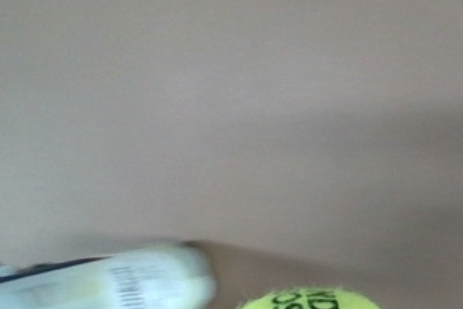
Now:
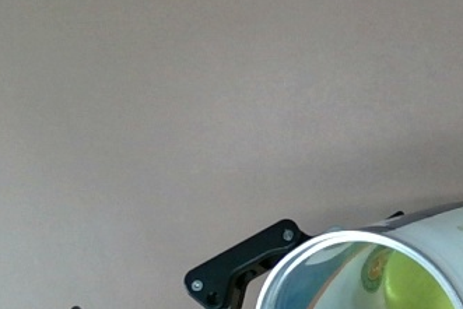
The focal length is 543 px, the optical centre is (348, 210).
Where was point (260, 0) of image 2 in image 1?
[46, 70]
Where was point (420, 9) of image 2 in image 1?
[137, 111]
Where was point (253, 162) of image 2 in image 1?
[36, 187]
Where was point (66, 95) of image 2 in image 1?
out of view
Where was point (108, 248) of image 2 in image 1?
out of view
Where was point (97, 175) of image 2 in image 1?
out of view
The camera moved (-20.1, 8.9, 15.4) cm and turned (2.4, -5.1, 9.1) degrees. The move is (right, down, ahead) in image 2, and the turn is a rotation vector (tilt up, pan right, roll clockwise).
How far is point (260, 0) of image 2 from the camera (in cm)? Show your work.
Same point in image 1: (46, 70)
Lens distortion: small
With the camera's turn undone = (46, 70) rotated by (-2.4, 5.1, -9.1) degrees = (93, 143)
Disparity in x = 93 - 260 = -167 px
Pixels from centre = 93 - 348 = -255 px
Depth = (focal length * move right - pixels from centre * move ahead) / disparity = (543 * (-20.1) - (-255) * 15.4) / (-167) = (-10914.3 - (-3927)) / (-167) = -6987.3 / (-167) = 41.8 cm
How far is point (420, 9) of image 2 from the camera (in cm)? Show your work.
Same point in image 1: (137, 111)
Lens distortion: small
With the camera's turn undone = (137, 111) rotated by (-2.4, 5.1, -9.1) degrees = (181, 166)
Disparity in x = 181 - 420 = -239 px
Pixels from centre = 181 - 348 = -167 px
Depth = (focal length * move right - pixels from centre * move ahead) / disparity = (543 * (-20.1) - (-167) * 15.4) / (-239) = (-10914.3 - (-2571.8)) / (-239) = -8342.5 / (-239) = 34.9 cm
